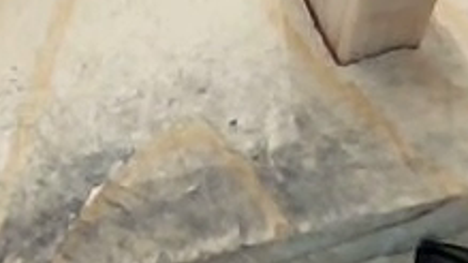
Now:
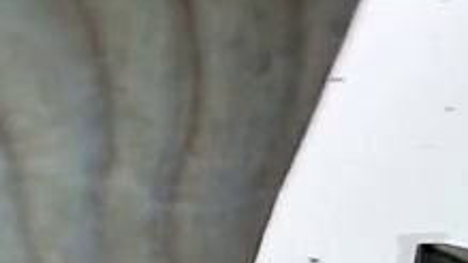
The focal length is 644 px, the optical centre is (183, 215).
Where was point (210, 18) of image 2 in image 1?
moved
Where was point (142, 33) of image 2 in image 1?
moved
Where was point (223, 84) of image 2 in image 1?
moved
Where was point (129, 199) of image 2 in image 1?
moved
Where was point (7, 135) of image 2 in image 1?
moved
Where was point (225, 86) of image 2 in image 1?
moved
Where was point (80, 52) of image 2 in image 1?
moved
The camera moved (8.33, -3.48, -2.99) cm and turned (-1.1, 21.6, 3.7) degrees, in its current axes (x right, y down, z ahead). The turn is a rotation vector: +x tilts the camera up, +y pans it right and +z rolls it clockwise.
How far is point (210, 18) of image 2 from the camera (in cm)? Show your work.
In image 1: it moved, so can't triangulate
Depth by eye ~ 5.7 cm
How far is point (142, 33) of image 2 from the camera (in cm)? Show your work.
In image 1: it moved, so can't triangulate
Depth by eye ~ 5.7 cm
